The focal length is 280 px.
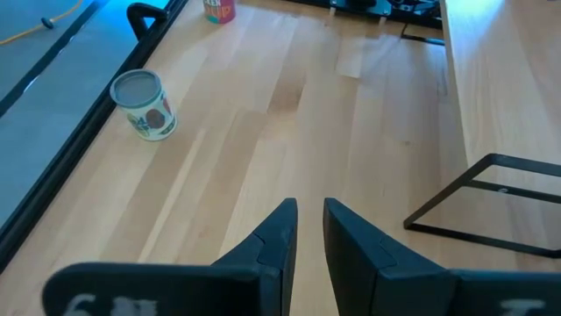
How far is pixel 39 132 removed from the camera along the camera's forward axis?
144.9 cm

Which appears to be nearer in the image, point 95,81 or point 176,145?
point 176,145

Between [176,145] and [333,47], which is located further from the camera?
[333,47]

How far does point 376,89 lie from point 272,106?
0.629 ft

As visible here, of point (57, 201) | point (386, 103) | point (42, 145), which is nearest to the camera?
point (57, 201)

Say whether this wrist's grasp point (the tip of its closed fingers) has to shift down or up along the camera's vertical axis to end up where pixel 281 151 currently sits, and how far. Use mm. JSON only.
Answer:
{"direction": "up", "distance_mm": 34}

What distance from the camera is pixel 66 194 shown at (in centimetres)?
38.8

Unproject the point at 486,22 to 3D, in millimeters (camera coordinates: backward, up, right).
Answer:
(-373, 185, 271)

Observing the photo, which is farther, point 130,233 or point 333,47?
point 333,47

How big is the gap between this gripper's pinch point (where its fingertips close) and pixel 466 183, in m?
0.222

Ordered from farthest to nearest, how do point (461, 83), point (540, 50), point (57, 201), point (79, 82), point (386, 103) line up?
point (79, 82) > point (386, 103) > point (57, 201) > point (540, 50) > point (461, 83)

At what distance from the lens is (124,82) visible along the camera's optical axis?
0.386 metres

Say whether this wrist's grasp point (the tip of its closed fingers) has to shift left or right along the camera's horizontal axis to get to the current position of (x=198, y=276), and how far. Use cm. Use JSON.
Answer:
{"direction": "left", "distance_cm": 2.1}

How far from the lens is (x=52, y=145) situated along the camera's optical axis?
1412 mm

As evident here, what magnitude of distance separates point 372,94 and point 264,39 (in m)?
0.240

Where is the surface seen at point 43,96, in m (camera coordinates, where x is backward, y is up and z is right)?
(-1.567, 0.358, -1.339)

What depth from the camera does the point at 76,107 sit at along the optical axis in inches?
60.54

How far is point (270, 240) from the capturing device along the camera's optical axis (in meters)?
0.070

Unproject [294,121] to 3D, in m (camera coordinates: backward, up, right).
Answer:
(-0.464, 0.065, 0.019)

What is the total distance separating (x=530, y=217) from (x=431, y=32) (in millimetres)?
404

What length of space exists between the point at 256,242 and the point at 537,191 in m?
0.300

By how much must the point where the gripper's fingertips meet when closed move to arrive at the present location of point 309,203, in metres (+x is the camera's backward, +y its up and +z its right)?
(-0.287, -0.039, 0.027)

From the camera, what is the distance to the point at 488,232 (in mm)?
387

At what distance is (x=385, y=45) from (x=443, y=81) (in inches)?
5.25

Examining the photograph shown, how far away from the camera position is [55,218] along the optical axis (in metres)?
0.371

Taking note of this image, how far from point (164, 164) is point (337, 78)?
0.330 m

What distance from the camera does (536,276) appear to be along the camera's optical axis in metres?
0.035
